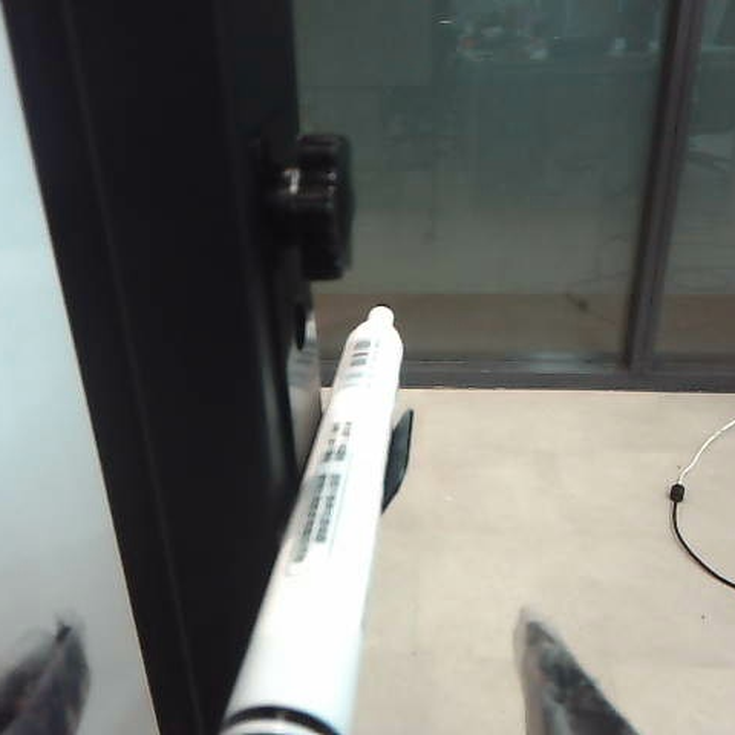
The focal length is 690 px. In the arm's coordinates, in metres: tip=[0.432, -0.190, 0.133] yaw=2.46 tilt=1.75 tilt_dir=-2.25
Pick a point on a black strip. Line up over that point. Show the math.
Black strip: pixel (258, 712)
Where the gripper would land: (301, 636)
Offset right in the image ≈ -0.003 m
Offset up in the image ≈ -0.015 m
Image right, in the arm's axes = (cos(yaw), sin(yaw)) = (cos(2.46), sin(2.46)) = (-0.777, 0.630)
Image up, in the arm's axes = (-sin(yaw), cos(yaw)) = (-0.630, -0.777)
Move = offset right × image right + offset up × image up = -0.003 × (-0.777, 0.630) + (-0.015) × (-0.630, -0.777) = (0.012, 0.010) m
Goal = tip + move = (0.432, -0.190) + (0.012, 0.010) = (0.444, -0.180) m
Distance to move = √(0.012² + 0.010²) = 0.016 m
Already lined up (within 0.02 m)? 0.016 < 0.02, so yes
